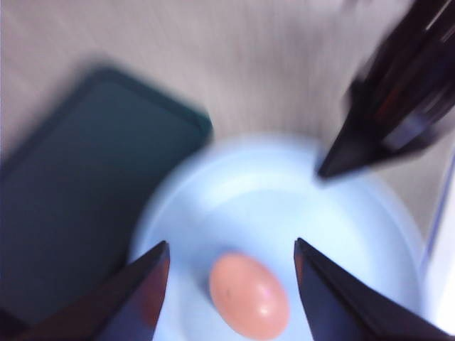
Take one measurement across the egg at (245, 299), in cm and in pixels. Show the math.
Actual span: about 4.4 cm
Edges: (224, 320), (272, 273)
Span in the image = sqrt((272 - 224)^2 + (320 - 273)^2) = 67 px
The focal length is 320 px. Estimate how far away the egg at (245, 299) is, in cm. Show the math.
Depth = focal length * actual span / span in the image = 320 * 4.4 / 67 = 21.0 cm
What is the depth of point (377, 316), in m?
0.075
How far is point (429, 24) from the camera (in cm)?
15.2
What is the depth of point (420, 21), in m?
0.156
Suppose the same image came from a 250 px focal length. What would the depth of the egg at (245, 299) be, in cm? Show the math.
Depth = focal length * actual span / span in the image = 250 * 4.4 / 67 = 16.4 cm
